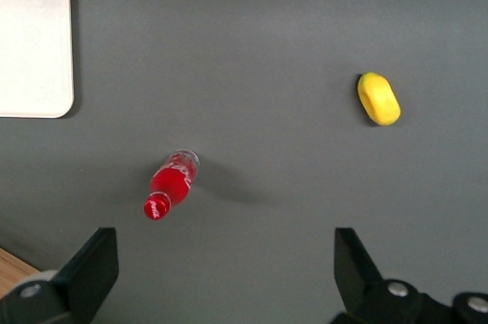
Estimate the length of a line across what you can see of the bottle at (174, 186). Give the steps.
Physical size ≈ 5.0 cm
Opposite edges: (154, 176), (187, 193)
Apparent size = √((187 − 154)² + (193 − 176)²) = 37 px
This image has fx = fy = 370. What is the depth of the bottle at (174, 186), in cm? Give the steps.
Depth = focal length × physical size ÷ apparent size = 370 × 5.0 ÷ 37 = 50.0 cm
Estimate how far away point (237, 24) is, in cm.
58.3
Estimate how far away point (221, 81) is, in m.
0.595
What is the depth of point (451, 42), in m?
0.586
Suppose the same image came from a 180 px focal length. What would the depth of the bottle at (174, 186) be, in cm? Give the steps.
Depth = focal length × physical size ÷ apparent size = 180 × 5.0 ÷ 37 = 24.3 cm
